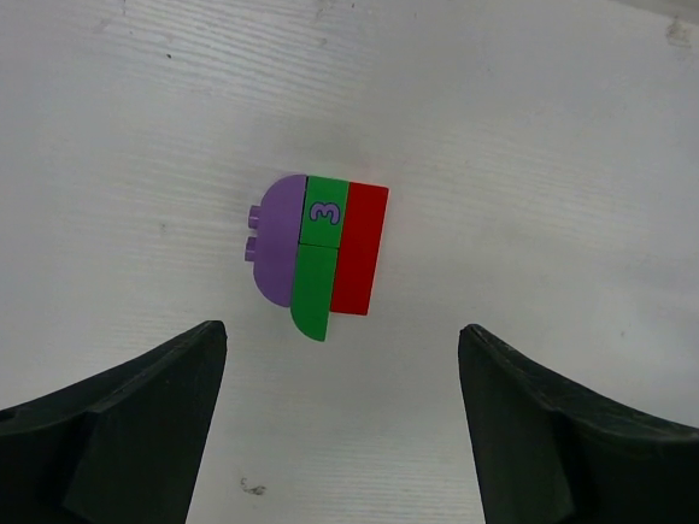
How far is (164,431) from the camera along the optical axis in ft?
0.340

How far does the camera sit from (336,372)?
269 millimetres

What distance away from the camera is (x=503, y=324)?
280 mm

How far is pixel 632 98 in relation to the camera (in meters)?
0.264

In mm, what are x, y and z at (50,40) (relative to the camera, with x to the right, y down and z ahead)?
(-133, -98, 212)

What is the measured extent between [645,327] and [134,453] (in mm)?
313

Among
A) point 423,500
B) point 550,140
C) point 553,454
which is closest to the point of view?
point 553,454

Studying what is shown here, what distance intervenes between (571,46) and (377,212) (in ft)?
0.471

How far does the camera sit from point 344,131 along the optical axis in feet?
0.792

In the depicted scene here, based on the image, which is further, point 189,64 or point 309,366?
point 309,366

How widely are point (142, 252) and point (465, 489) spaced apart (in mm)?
246

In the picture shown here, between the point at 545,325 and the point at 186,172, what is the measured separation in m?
0.223

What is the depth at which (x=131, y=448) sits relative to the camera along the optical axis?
90 mm

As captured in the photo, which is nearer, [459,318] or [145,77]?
[145,77]

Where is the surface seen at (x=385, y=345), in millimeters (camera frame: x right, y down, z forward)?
(20, 48, 270)

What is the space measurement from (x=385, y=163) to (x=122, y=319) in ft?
0.519

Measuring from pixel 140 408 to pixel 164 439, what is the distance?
0.049ft

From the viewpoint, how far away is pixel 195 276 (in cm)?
24.4

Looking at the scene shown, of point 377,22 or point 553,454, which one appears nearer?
point 553,454

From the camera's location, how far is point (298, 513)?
0.933ft

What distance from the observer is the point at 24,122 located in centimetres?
21.7

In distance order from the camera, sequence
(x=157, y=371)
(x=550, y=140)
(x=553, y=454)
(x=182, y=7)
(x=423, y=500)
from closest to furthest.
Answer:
(x=553, y=454) < (x=157, y=371) < (x=182, y=7) < (x=550, y=140) < (x=423, y=500)

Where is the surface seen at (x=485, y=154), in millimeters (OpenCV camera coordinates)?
(74, -58, 256)
